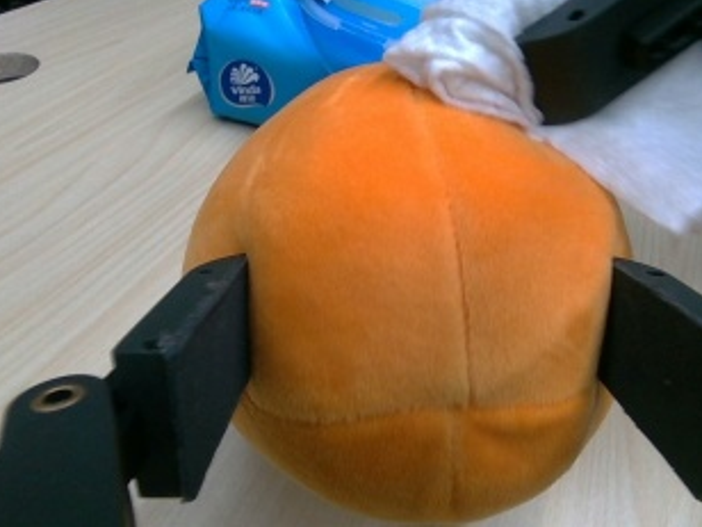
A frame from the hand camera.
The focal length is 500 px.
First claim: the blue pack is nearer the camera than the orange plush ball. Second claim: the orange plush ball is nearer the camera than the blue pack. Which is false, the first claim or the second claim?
The first claim

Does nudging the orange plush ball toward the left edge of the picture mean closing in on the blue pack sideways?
Yes

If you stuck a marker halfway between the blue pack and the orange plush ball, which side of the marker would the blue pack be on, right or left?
Left

